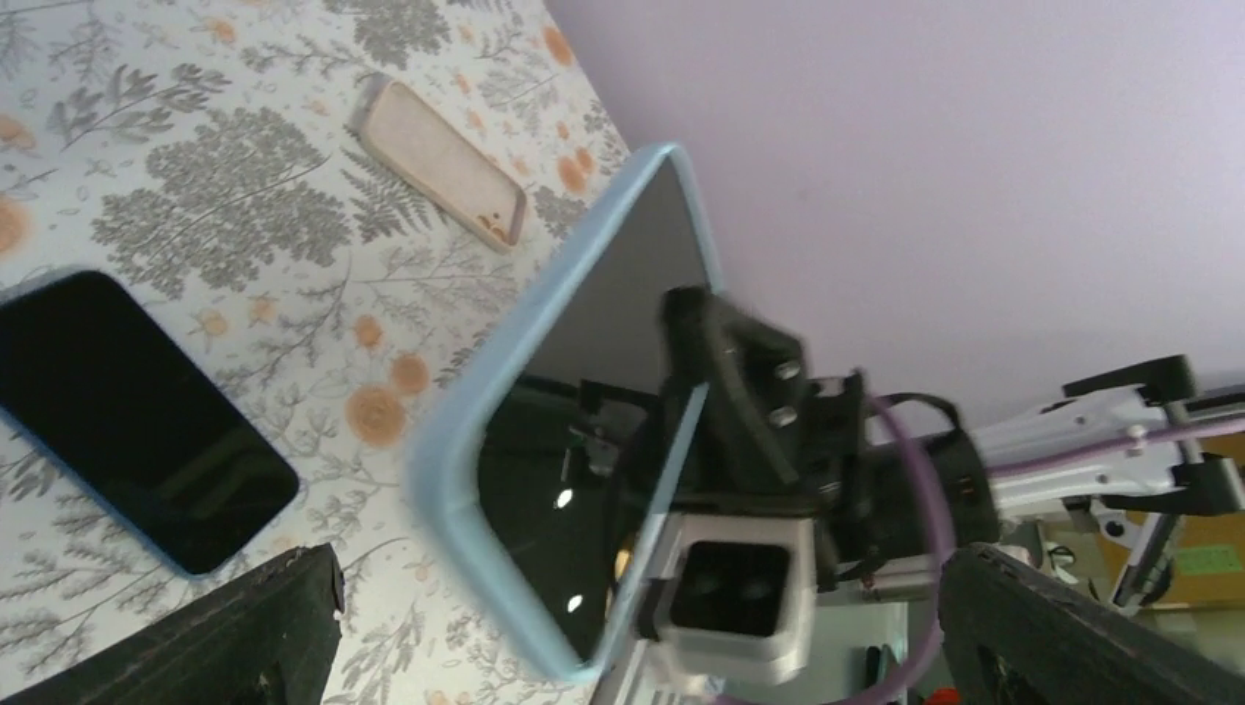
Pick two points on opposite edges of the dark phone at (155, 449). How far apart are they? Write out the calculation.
Real span ≈ 14.9 cm
Edge pixels: (9, 295), (245, 544)
Apparent span = √((245 − 9)² + (544 − 295)²) = 343 px
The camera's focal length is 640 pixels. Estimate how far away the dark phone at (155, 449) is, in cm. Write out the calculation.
Distance = focal length × real span ÷ apparent span = 640 × 14.9 ÷ 343 = 27.8 cm
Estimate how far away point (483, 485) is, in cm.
10.9
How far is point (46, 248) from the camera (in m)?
0.292
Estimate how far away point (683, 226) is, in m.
0.210
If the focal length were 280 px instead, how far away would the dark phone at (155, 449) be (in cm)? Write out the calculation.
Distance = focal length × real span ÷ apparent span = 280 × 14.9 ÷ 343 = 12.2 cm
